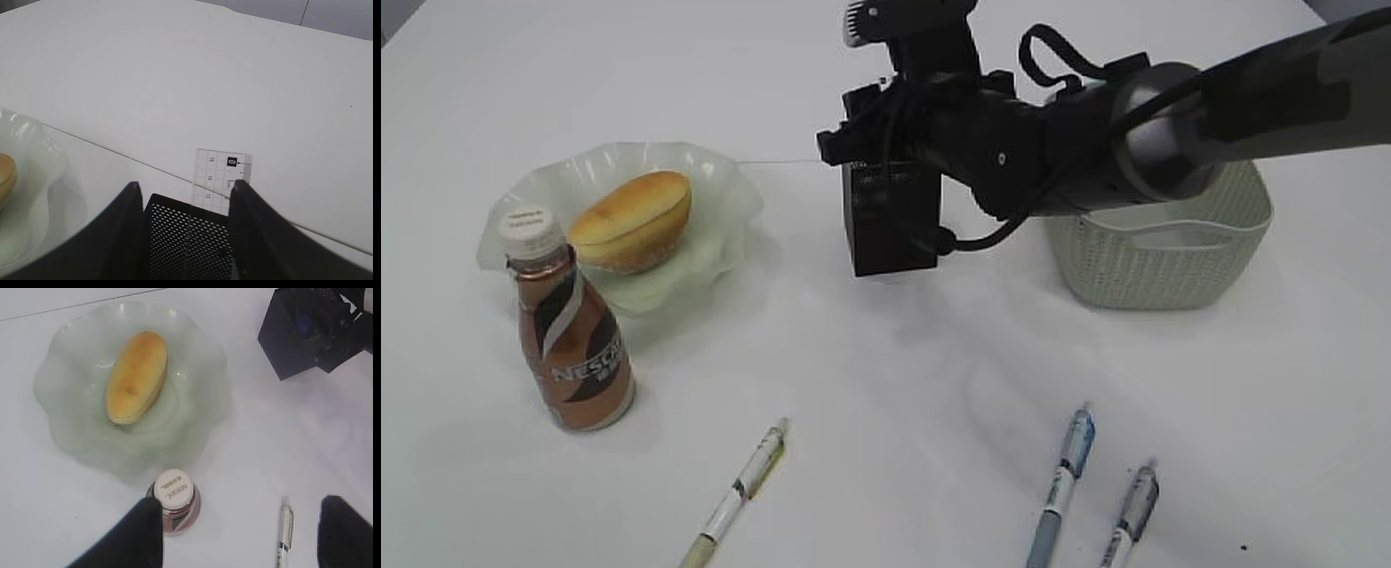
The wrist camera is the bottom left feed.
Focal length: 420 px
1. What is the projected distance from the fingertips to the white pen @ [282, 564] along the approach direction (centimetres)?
29.2 cm more.
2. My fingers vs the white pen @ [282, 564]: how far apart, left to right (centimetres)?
Best guess: 5.2 cm to the right.
